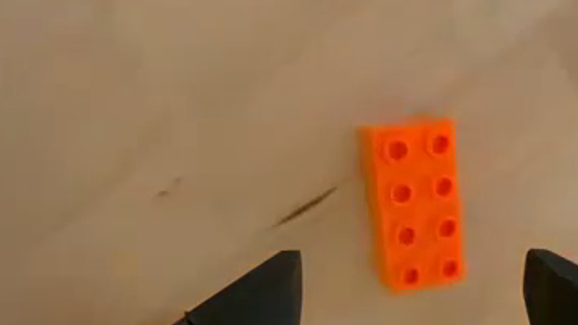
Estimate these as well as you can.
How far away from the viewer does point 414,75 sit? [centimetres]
23.2 centimetres
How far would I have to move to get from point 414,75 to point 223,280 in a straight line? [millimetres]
123 millimetres
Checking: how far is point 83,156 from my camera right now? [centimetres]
20.9 centimetres
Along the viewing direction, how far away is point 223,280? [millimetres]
227 millimetres
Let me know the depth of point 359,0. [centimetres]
22.3 centimetres
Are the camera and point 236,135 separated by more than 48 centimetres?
nope
